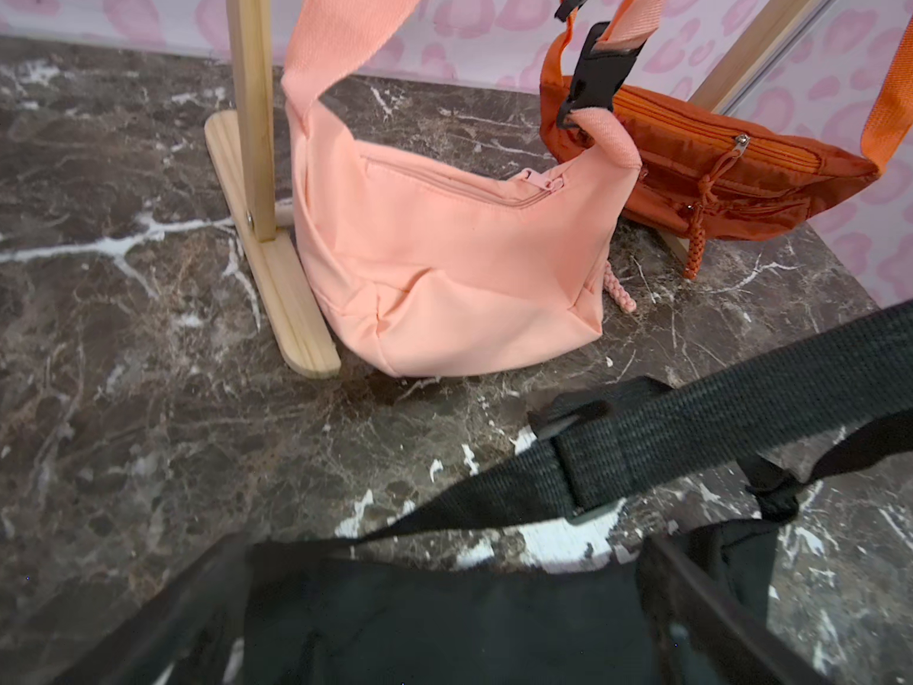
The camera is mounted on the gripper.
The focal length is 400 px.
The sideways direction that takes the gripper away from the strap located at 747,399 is left.
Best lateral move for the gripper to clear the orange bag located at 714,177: left.
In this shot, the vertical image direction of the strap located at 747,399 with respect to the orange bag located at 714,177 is down.
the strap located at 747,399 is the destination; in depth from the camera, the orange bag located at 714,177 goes closer
